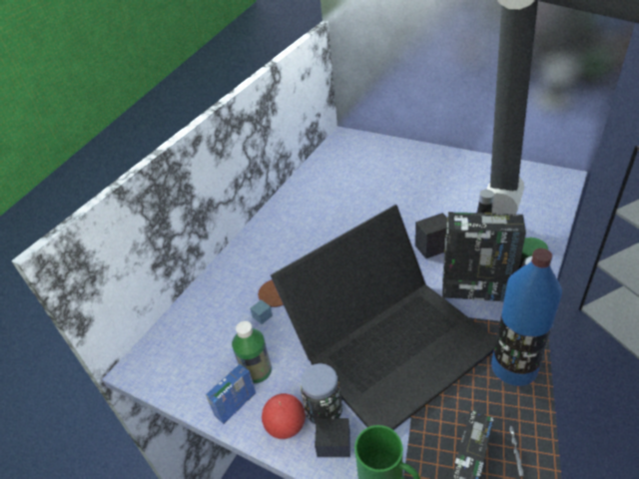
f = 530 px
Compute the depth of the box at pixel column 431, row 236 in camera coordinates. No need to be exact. About 1.3 meters
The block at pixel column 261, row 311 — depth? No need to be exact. About 1.2 meters
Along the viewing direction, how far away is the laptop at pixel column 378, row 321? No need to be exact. About 1.2 meters
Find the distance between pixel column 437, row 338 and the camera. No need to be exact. About 1.1 meters
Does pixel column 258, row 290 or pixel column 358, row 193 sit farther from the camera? Pixel column 358, row 193
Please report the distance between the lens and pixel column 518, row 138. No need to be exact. About 1.1 meters
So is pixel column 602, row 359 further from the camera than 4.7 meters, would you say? No
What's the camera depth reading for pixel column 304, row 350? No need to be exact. About 1.1 meters
